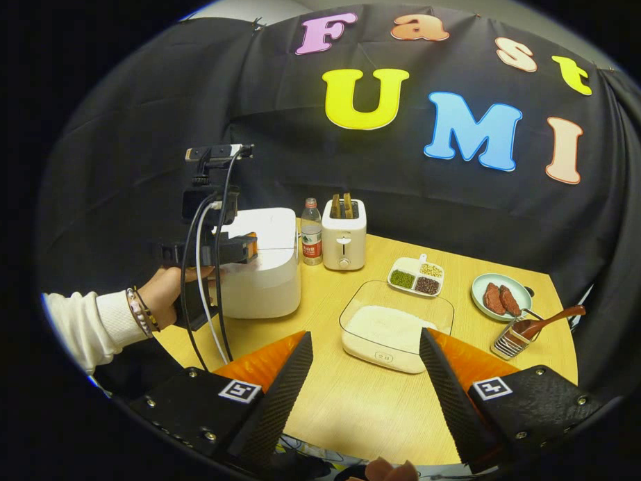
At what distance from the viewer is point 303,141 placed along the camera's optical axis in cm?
81.1

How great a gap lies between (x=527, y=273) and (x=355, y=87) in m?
0.999

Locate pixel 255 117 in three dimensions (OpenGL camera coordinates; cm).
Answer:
(-31.3, 60.1, -81.2)

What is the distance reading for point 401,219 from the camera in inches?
32.42

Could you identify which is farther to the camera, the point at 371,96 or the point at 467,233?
the point at 467,233

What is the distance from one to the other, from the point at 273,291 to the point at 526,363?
590mm

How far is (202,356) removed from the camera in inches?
14.98

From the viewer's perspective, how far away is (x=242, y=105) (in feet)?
2.614

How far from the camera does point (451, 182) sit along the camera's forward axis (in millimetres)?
667

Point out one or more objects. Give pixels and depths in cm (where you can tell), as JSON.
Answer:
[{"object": "wooden table", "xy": [363, 411], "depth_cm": 26.6}, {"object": "green plate", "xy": [498, 298], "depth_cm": 43.8}, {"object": "water bottle", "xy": [310, 233]}, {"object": "white toaster", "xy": [344, 237], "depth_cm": 57.5}, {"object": "rice cooker", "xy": [266, 265], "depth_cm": 40.3}, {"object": "wire chopstick holder", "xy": [510, 341]}]

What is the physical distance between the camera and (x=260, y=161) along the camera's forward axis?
91.8 cm

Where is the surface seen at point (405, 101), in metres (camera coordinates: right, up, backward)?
(0.264, 0.556, -0.597)

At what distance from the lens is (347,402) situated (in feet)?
0.945

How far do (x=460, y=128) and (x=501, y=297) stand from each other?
0.635m

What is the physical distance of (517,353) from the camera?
267mm

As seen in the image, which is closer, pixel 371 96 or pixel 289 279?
pixel 289 279

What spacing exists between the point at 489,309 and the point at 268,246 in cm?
56.2

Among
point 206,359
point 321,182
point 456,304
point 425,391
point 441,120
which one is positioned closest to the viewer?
point 425,391
